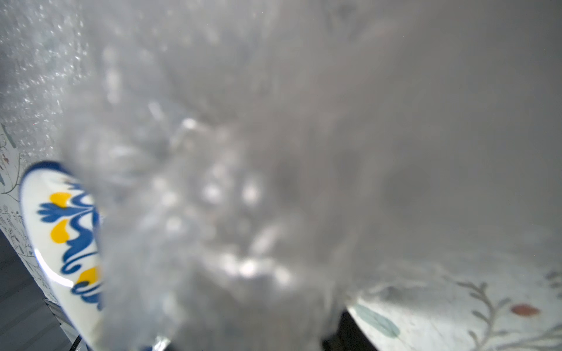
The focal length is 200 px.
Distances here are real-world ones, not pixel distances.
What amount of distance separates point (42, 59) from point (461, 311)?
10.68 inches

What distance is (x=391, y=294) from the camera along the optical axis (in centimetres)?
9.0

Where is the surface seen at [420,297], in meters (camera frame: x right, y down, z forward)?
(0.063, 0.050, 0.085)

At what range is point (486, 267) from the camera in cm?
7.1

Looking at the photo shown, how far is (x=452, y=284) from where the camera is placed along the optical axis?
0.254ft

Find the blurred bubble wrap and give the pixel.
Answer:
(274, 152)

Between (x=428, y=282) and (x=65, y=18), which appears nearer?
(x=428, y=282)

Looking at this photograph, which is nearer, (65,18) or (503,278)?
(503,278)

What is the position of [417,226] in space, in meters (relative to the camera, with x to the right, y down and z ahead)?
(0.059, 0.020, 0.080)

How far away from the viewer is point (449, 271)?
3.03 inches

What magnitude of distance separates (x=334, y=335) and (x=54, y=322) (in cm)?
74.6

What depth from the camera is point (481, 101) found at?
0.199ft

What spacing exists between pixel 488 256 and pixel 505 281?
0.010 meters

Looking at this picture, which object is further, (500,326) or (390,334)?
(390,334)

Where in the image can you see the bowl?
[54, 231]

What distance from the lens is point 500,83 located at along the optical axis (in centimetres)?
5.5

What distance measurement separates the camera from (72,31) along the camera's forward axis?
11.5cm

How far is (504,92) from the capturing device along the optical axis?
0.055 m

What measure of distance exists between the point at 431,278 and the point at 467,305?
15mm
